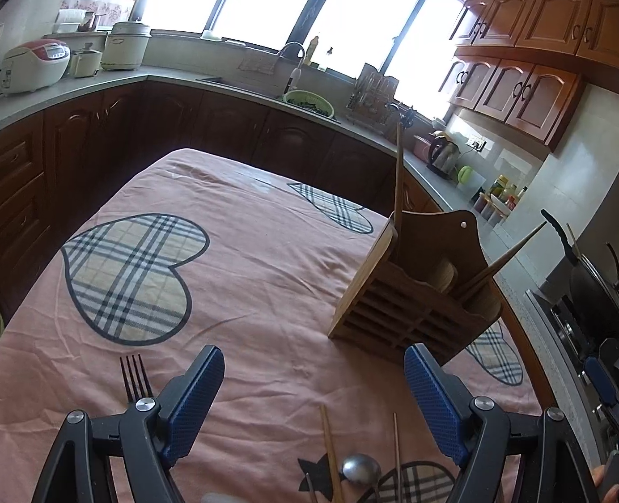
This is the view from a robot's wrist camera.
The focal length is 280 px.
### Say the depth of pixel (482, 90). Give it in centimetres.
114.6

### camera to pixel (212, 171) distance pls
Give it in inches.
19.3

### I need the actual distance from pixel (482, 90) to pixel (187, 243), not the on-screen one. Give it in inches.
66.3

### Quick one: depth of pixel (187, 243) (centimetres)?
32.4

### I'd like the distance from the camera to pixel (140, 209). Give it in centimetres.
33.6

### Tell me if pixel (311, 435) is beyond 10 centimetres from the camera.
Yes

